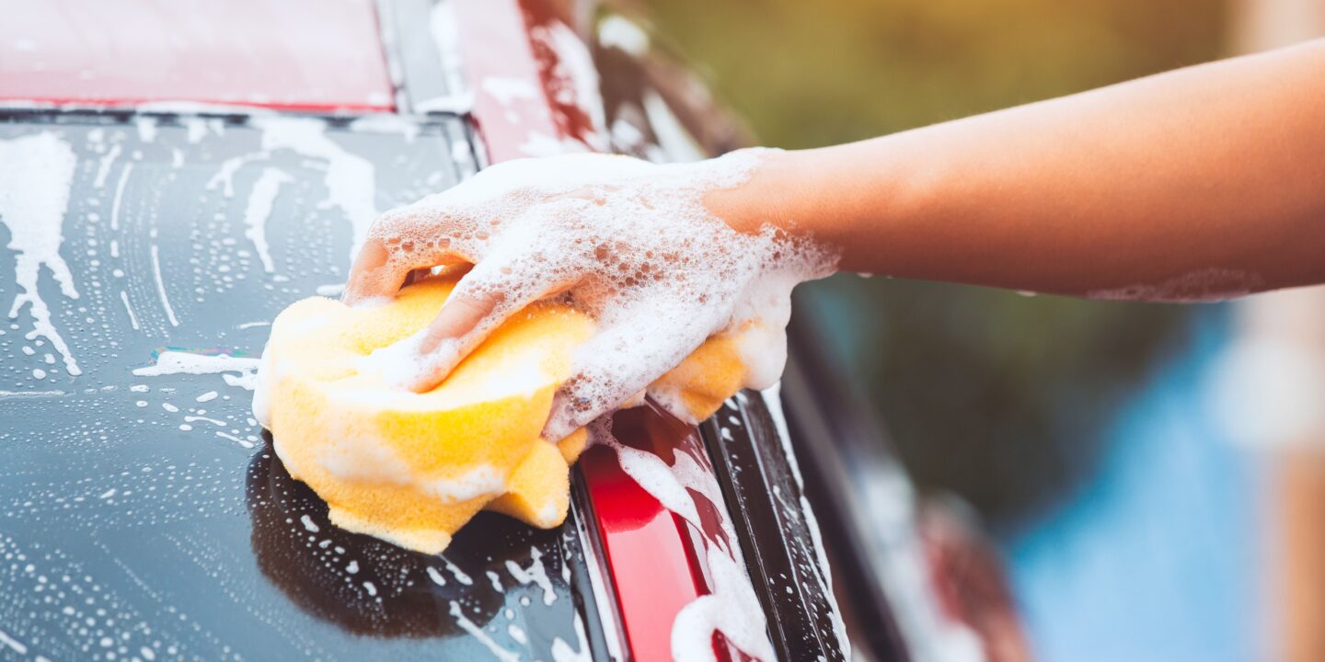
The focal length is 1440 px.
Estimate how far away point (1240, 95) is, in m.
0.606
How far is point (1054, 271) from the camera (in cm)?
63.0
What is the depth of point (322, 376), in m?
0.537
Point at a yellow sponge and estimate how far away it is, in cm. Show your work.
Position in the image: (442, 425)
Endpoints: (267, 421), (740, 385)
Apparent size = sqrt((740 - 267)^2 + (421 - 385)^2) = 474 px
Real size: about 17.5 cm
Distance = focal length * real size / apparent size = 1440 * 17.5 / 474 = 53.2 cm
